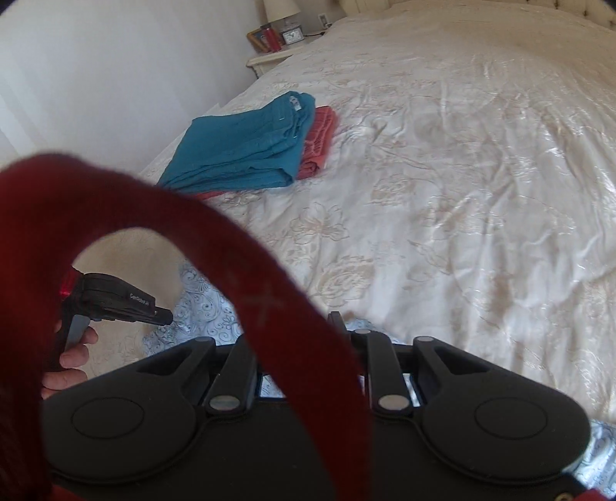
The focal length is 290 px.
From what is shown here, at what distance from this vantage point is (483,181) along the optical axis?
11.28 inches

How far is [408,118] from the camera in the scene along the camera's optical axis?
0.412 m

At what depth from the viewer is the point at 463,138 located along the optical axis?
34.3 cm

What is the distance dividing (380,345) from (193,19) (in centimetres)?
169.9

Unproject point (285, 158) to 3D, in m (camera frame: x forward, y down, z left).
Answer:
(0.382, -0.130, 0.035)

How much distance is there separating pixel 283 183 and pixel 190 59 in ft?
4.262

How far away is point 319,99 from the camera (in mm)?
538

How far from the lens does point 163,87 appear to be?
109.1 centimetres

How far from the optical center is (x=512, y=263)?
22.2 centimetres

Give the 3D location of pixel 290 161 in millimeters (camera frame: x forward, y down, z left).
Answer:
(384, -127, 29)

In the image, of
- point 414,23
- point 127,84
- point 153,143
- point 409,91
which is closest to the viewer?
point 409,91

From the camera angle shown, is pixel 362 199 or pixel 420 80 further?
pixel 420 80

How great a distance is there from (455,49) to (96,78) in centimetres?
136.0

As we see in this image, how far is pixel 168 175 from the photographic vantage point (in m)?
0.439

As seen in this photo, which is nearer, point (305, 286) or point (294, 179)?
point (305, 286)

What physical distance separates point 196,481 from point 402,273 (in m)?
0.247

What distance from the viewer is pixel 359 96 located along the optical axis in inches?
19.70
